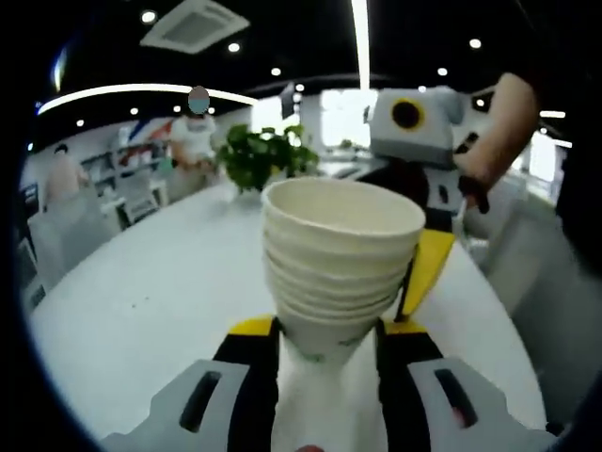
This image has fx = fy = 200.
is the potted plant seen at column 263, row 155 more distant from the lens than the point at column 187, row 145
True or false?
false
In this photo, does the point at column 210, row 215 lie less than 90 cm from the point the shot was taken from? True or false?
true
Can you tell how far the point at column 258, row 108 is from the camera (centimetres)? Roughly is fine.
465 cm
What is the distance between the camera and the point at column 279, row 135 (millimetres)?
623 mm
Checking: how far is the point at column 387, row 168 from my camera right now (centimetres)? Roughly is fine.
16 cm
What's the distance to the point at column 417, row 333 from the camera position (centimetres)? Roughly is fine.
8 cm
